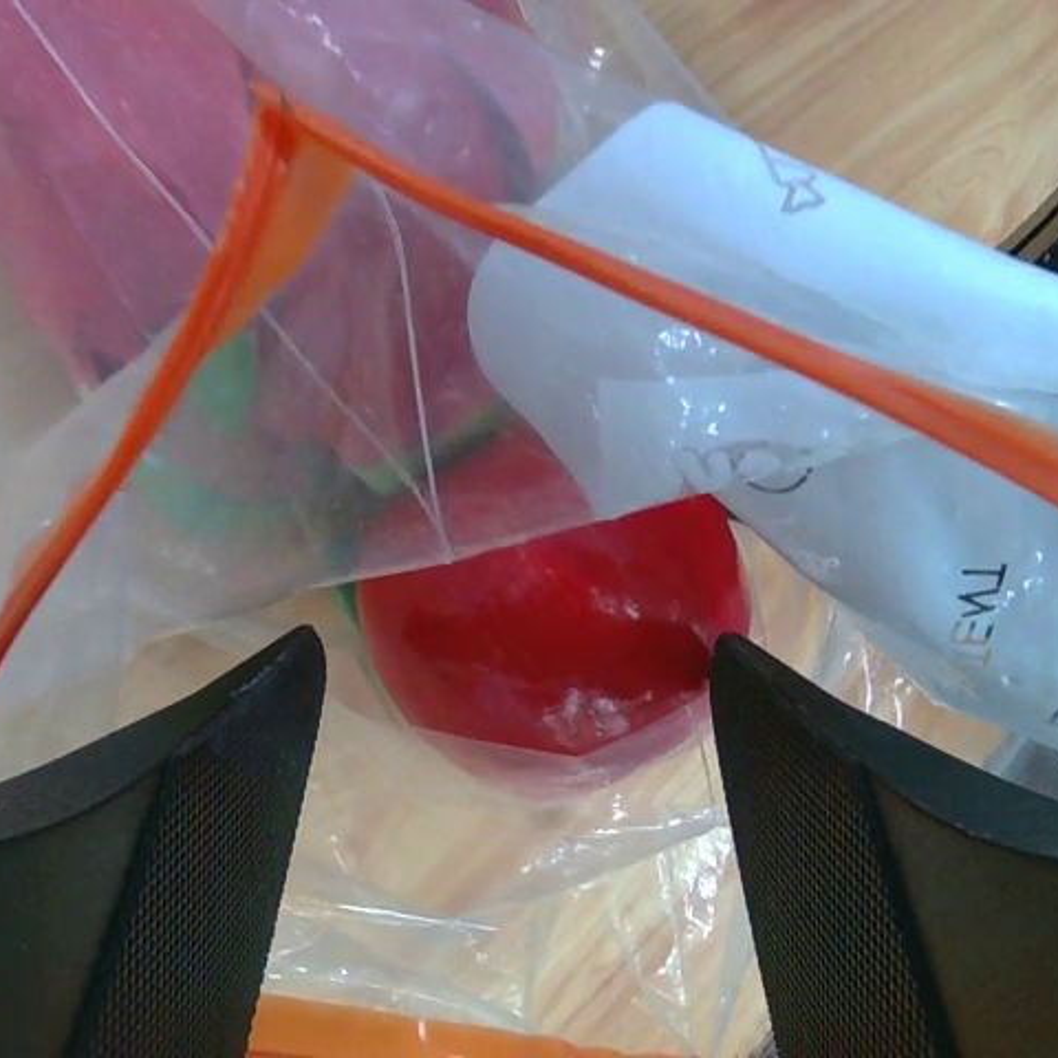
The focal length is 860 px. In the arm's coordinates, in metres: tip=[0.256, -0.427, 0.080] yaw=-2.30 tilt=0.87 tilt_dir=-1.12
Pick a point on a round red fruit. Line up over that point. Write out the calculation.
Round red fruit: pixel (552, 629)
Going straight down, the gripper lands at: (515, 653)
Error right in the picture ≈ 0.005 m
Error up in the picture ≈ 0.005 m
Picture right, in the arm's axes = (cos(yaw), sin(yaw)) = (cos(-2.30), sin(-2.30)) = (-0.666, -0.746)
Picture up, in the arm's axes = (-sin(yaw), cos(yaw)) = (0.746, -0.666)
Move = error right × picture right + error up × picture up = 0.005 × (-0.666, -0.746) + 0.005 × (0.746, -0.666) = (0.000, -0.007) m
Target = tip + move = (0.256, -0.427) + (0.000, -0.007) = (0.256, -0.434) m
Length of the move = √(0.000² + (-0.007)²) = 0.007 m
Already lined up (within 0.02 m)? 0.007 < 0.02, so yes
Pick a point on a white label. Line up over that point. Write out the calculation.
White label: pixel (860, 441)
Going straight down, the gripper lands at: (515, 653)
Error right in the picture ≈ 0.018 m
Error up in the picture ≈ 0.036 m
Picture right, in the arm's axes = (cos(yaw), sin(yaw)) = (cos(-2.30), sin(-2.30)) = (-0.666, -0.746)
Picture up, in the arm's axes = (-sin(yaw), cos(yaw)) = (0.746, -0.666)
Move = error right × picture right + error up × picture up = 0.018 × (-0.666, -0.746) + 0.036 × (0.746, -0.666) = (0.015, -0.037) m
Target = tip + move = (0.256, -0.427) + (0.015, -0.037) = (0.271, -0.464) m
Length of the move = √(0.015² + (-0.037)²) = 0.040 m
Already lined up (within 0.02 m)? 0.040 ≥ 0.02, so no
